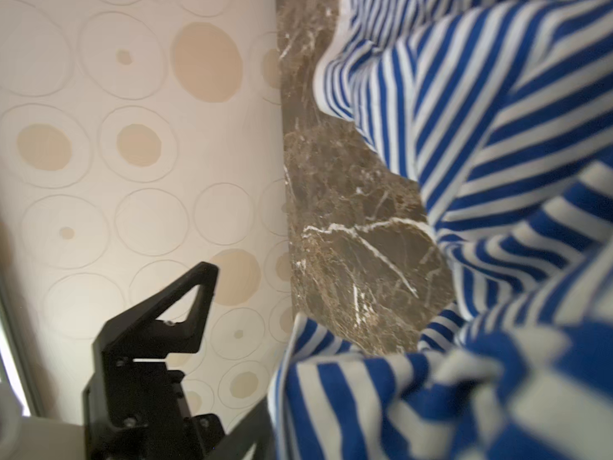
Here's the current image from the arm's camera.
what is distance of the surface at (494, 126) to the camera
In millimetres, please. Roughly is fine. 104 millimeters.
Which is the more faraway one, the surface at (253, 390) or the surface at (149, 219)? The surface at (253, 390).
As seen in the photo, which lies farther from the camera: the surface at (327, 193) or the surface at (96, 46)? The surface at (96, 46).
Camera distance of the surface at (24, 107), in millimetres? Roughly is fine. 376 millimeters.
